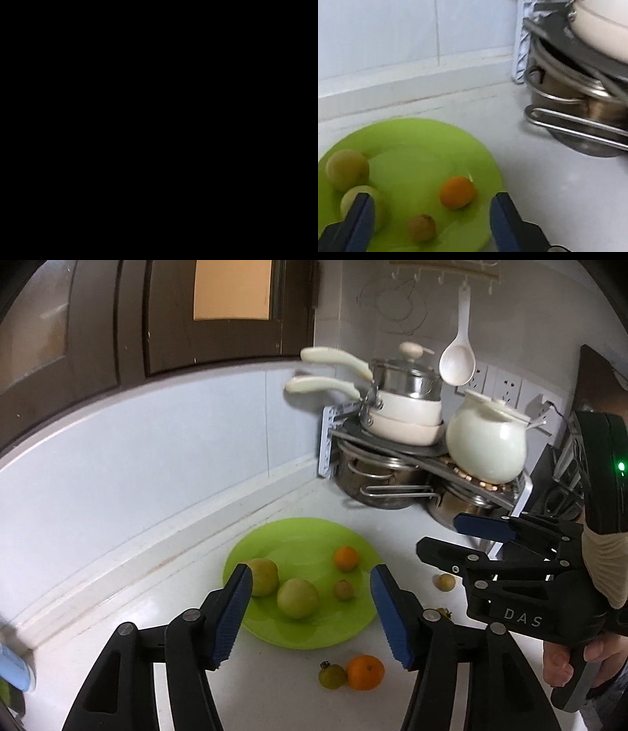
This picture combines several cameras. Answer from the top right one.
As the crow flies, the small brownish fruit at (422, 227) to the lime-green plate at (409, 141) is 137 mm.
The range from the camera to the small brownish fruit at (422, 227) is 254 mm.
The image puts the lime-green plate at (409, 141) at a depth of 361 mm.
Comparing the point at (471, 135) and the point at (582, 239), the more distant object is the point at (471, 135).
